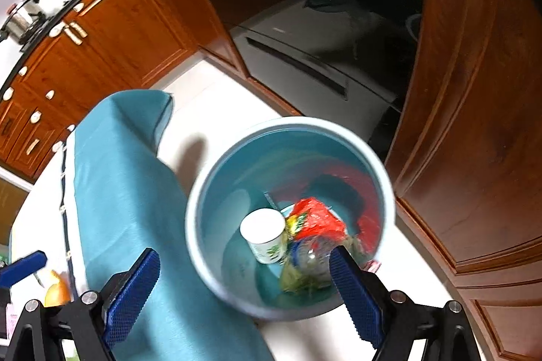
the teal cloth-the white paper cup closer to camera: the teal cloth
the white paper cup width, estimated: 6.8 centimeters
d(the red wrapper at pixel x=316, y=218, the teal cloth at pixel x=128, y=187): 29.6 centimeters
